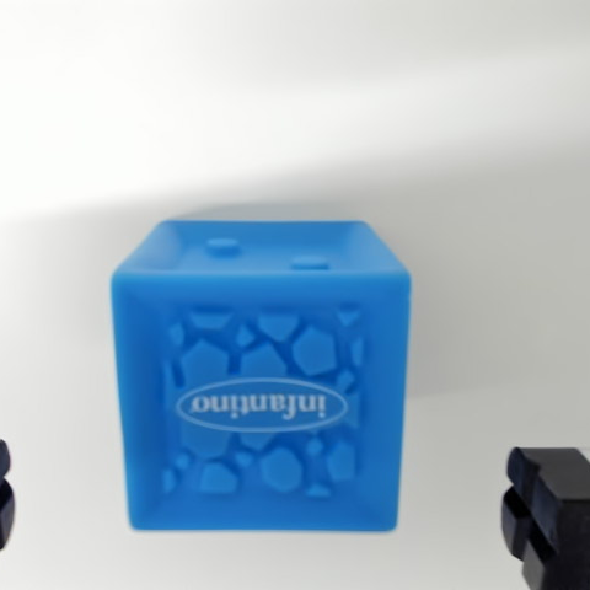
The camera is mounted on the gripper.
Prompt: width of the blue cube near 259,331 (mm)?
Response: Something like 53 mm.

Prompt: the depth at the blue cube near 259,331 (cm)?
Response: Approximately 11.4 cm.

